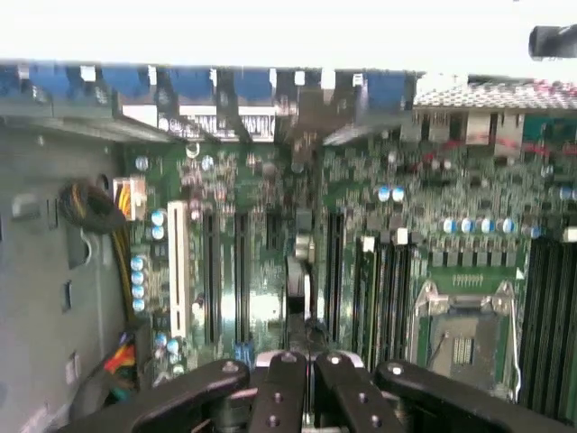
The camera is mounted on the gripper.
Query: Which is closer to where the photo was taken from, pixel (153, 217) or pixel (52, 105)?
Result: That would be pixel (52, 105).
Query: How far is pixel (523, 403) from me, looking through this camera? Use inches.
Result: Somewhere near 10.1 in.
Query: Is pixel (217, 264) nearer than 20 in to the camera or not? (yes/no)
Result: yes
